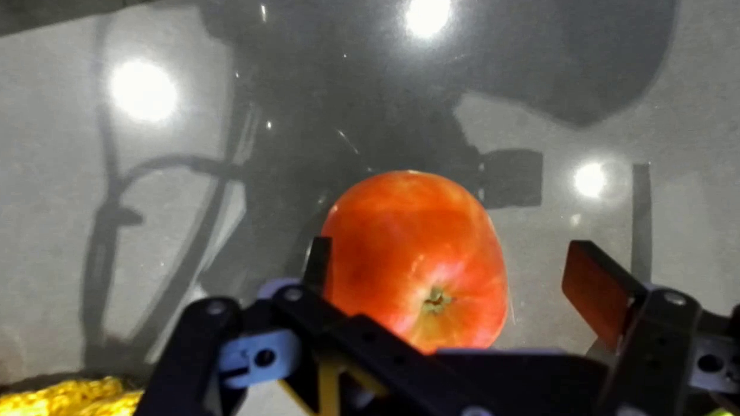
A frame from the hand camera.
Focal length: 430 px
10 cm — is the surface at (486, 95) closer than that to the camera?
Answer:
No.
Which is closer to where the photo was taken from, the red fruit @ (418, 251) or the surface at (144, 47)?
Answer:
I'd say the red fruit @ (418, 251).
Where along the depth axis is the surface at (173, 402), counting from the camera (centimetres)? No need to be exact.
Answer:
That's 8 cm.
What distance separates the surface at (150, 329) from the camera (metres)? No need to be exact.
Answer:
Approximately 0.22 m.
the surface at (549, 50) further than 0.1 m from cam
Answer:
Yes.
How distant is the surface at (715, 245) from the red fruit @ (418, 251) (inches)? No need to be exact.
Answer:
Looks like 9 in.
